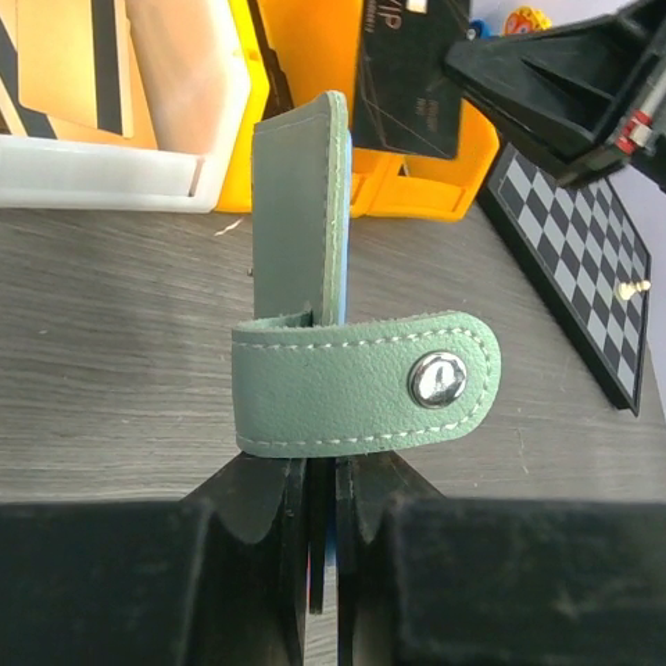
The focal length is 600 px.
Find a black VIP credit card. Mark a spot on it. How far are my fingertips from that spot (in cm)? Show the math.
Where the fingertips would meet: at (317, 408), depth ≈ 14.9 cm
Black VIP credit card: at (405, 114), depth ≈ 28.5 cm
Forward = object depth - fingertip depth = 28.5 - 14.9 = 13.6 cm
Right of the fingertips ≈ 3.9 cm
Down from the fingertips ≈ -12.3 cm
Straight-line distance = sqrt(forward^2 + right^2 + down^2) = sqrt(13.6^2 + 3.9^2 + (-12.3)^2) = 18.7 cm
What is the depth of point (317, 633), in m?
0.313
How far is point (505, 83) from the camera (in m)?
0.282
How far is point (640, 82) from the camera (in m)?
0.268
